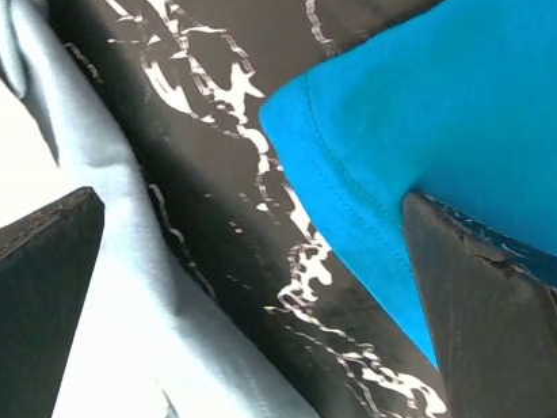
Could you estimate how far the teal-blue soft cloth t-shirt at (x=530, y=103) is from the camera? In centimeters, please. 11.6
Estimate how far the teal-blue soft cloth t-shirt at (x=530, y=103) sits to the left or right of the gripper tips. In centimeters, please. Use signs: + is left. -6.2
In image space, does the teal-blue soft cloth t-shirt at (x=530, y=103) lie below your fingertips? no
